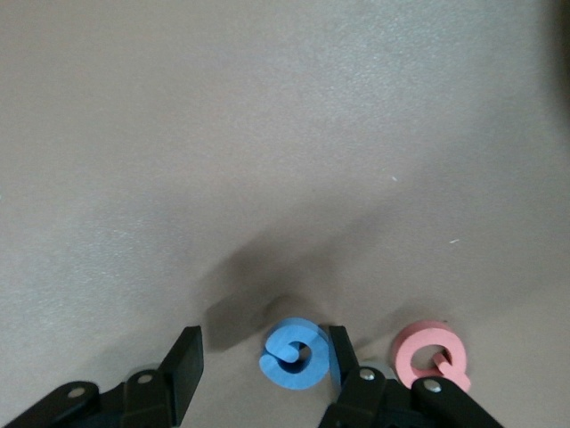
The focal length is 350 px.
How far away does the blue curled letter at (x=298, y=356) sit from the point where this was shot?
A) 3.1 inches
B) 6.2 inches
B
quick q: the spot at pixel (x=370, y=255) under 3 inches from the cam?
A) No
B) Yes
A
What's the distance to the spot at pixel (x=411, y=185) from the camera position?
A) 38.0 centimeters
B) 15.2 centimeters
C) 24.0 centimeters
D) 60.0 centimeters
B
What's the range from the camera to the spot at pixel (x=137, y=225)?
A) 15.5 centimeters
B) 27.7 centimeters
A
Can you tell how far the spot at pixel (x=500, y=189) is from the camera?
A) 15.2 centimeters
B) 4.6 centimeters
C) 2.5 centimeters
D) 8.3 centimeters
A
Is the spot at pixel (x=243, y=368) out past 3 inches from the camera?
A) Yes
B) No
A
